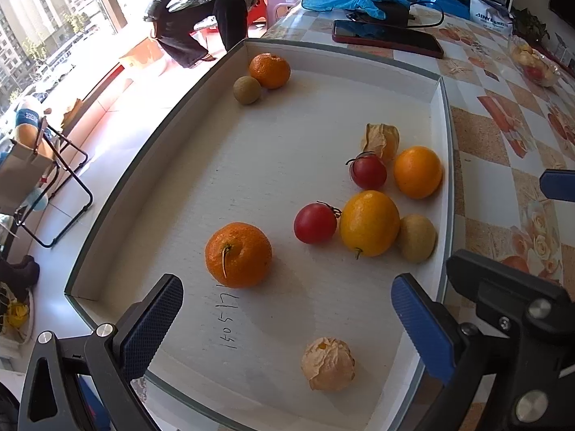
If the items were listed from top to bottom as they appear in the image, would the tangerine at (239, 255) come before the husked physalis?

no

Pushed sideways the long way to the frame's border, which border does the kiwi hit, left or right?

left

Scanning the photo from top to bottom, which of the kiwi or the husked physalis would you reach last?

the kiwi

Is the pixel column number of the husked physalis lower than that of the image's centre column?

no

Shove the kiwi toward the tangerine at (239, 255): does it go right or left in this picture?

left

If the husked physalis were pushed sideways toward the image's middle, would it go left or right?

left

